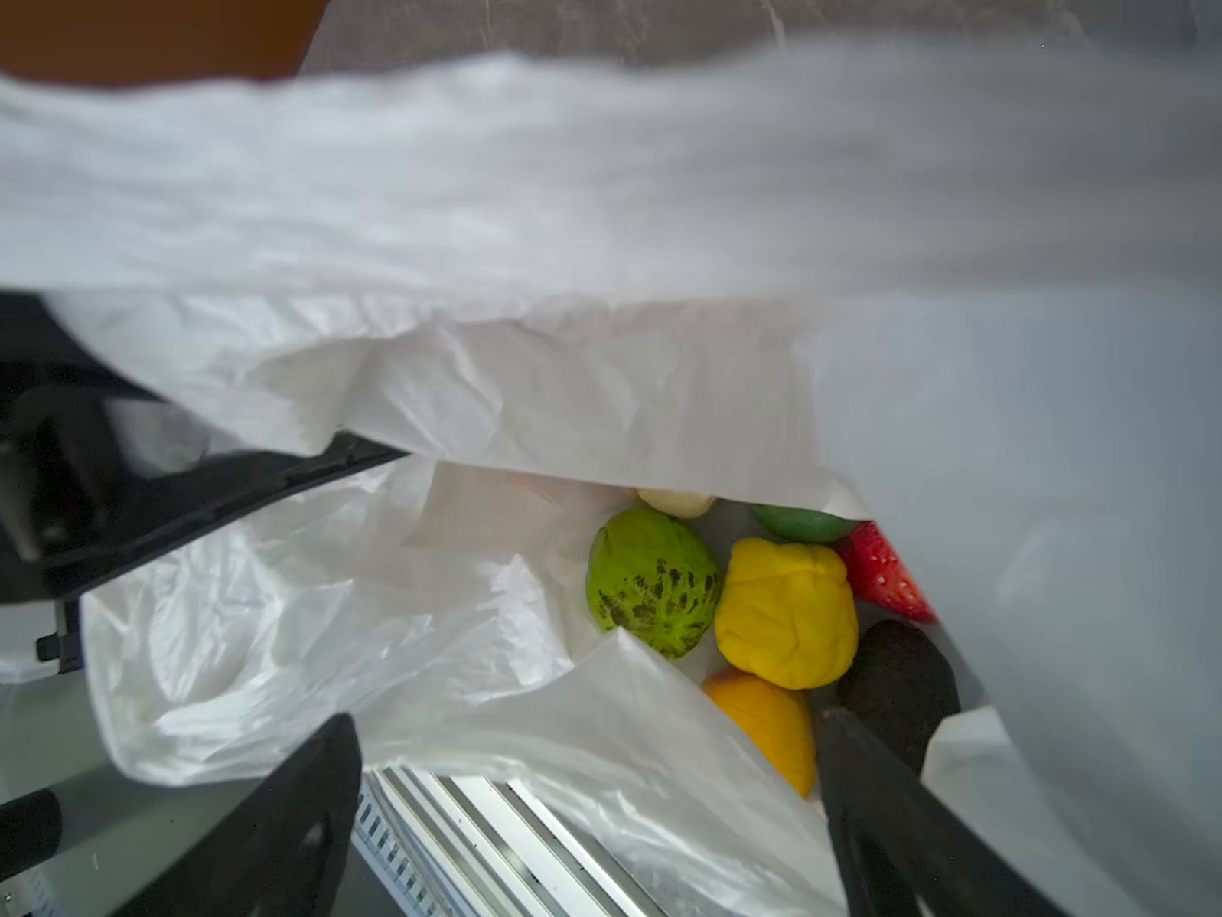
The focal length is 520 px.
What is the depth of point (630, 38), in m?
0.363
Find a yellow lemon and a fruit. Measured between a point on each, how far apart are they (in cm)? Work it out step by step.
Yellow lemon: pixel (785, 613), depth ≈ 23.8 cm
Fruit: pixel (653, 592), depth ≈ 23.9 cm
Difference in the image plane ≈ 6.2 cm
Depth difference = 23.9 - 23.8 = 0.1 cm
Straight-line distance = √(difference in the image plane² + depth difference²) = √(6.2² + 0.1²) = 6.2 cm
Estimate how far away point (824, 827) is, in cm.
17.3
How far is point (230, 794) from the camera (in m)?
0.442
